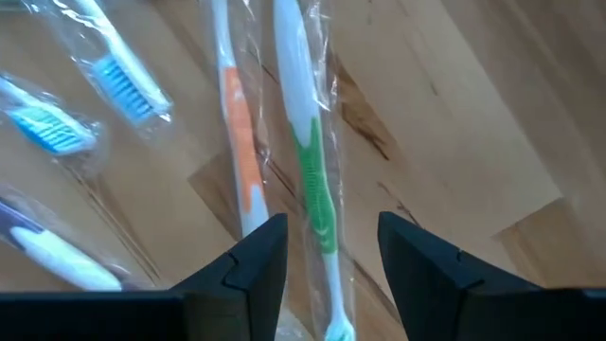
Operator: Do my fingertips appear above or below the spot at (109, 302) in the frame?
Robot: above
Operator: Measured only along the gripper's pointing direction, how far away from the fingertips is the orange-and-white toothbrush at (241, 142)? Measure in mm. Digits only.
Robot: 32
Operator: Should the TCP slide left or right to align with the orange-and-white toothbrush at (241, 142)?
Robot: left
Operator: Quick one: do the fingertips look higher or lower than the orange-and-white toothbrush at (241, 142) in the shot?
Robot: lower
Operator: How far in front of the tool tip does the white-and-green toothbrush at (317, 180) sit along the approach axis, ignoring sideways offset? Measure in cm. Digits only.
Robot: 2.3
